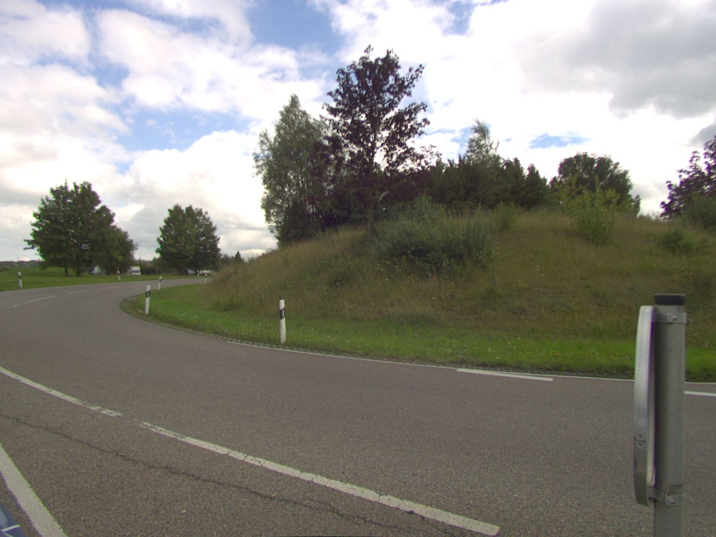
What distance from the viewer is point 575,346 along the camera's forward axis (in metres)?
10.8

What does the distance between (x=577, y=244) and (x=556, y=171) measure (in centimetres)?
3190

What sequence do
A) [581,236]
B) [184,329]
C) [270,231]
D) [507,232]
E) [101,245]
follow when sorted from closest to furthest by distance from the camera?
[184,329] → [581,236] → [507,232] → [270,231] → [101,245]

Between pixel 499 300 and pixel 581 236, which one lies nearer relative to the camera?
pixel 499 300

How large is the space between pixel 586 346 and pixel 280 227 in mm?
22206

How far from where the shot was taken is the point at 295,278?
1841 cm

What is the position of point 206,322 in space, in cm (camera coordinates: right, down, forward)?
(-513, 179, 1481)

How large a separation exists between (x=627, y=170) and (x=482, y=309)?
38.0 metres

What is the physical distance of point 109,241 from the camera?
4948 cm

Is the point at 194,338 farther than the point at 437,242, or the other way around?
the point at 437,242

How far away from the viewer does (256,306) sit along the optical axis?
1745 centimetres

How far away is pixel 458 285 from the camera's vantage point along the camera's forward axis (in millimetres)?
14829

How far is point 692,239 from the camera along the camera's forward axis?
53.1 ft

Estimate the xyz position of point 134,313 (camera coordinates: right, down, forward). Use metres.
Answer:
(-9.02, 1.75, 17.44)

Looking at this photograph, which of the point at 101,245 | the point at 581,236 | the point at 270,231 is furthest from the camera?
the point at 101,245

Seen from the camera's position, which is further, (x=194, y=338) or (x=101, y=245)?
(x=101, y=245)

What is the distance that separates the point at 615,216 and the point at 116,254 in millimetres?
52561

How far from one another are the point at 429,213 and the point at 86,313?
47.3 feet

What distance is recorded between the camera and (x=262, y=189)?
30161 mm

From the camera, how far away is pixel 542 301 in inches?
531

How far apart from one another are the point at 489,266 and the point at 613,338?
14.9 feet

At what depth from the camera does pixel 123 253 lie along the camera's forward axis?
62850 millimetres

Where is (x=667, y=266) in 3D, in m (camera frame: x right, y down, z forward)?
(9.86, -0.07, 14.97)
